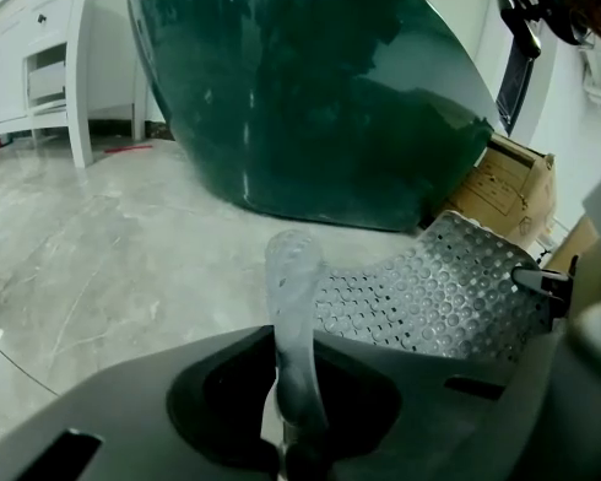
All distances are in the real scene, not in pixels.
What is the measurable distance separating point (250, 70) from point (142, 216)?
0.35 m

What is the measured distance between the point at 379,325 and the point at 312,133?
349mm

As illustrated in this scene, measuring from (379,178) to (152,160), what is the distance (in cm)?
75.2

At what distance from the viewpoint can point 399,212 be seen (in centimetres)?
54.9

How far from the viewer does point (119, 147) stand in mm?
539

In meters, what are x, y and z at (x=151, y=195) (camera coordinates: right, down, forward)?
(-0.371, -0.113, 0.371)

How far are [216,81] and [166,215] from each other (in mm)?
284

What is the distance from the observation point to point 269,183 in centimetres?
39.1

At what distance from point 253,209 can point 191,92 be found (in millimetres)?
290

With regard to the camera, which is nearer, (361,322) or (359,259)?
(361,322)

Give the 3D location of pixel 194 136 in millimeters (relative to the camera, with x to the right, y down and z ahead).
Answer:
(-222, -224, 325)

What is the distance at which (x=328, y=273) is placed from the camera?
363 mm

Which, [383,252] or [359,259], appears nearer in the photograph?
[359,259]

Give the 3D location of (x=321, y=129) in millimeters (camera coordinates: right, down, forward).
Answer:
(43, -203, 310)

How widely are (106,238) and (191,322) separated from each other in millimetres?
241

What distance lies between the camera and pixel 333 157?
0.36 meters

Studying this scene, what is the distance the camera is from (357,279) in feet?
1.15

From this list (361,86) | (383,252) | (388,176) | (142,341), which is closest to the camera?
(142,341)

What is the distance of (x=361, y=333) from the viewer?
25.9cm

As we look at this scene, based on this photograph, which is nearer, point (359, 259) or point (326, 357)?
point (326, 357)

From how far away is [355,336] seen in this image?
25.2cm

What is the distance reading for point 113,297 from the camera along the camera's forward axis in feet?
0.58

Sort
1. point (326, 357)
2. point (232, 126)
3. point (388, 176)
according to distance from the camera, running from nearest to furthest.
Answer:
point (326, 357)
point (232, 126)
point (388, 176)
